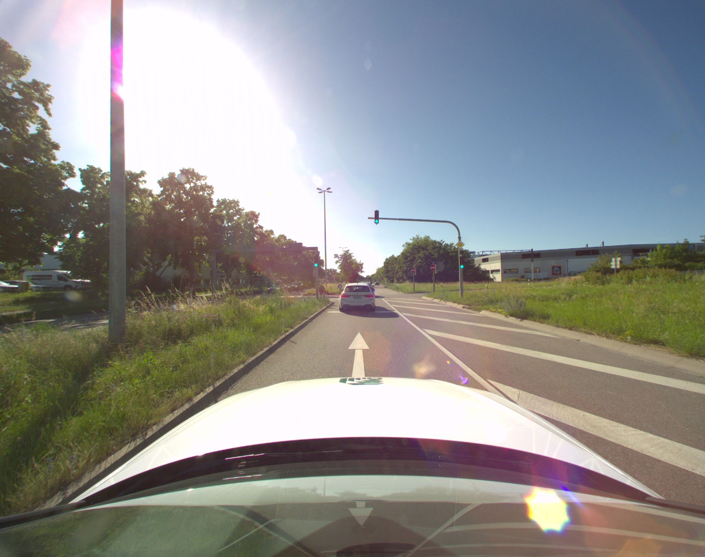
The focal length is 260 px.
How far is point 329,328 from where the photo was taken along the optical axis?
840 cm

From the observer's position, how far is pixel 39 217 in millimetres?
17525

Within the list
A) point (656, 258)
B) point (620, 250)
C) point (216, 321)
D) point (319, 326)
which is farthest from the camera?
point (620, 250)

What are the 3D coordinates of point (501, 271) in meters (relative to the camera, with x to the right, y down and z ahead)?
(38.52, -1.56, 70.35)

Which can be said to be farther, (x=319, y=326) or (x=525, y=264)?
(x=525, y=264)

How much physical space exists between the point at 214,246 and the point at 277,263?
29.0 meters

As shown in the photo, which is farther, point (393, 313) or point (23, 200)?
point (23, 200)

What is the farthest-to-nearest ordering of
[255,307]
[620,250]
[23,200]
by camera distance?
1. [620,250]
2. [23,200]
3. [255,307]

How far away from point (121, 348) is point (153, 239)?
92.6 feet

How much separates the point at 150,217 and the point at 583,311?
33241mm

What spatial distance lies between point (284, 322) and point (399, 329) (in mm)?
3605

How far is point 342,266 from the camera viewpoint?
77654mm

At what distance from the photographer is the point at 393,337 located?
7.09 metres

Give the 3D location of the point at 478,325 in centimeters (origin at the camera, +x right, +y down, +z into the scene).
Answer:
(411, 163, 895)

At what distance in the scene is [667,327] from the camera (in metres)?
5.66

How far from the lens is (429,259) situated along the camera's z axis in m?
75.1

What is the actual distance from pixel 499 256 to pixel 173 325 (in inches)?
3089

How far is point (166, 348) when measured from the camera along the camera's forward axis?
484cm

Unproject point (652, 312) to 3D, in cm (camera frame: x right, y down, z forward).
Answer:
(812, 96, 726)

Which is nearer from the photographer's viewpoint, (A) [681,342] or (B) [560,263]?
(A) [681,342]

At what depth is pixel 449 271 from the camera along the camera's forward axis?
6941 centimetres

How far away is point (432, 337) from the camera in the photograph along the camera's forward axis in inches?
277

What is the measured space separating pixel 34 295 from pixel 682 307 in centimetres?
4163
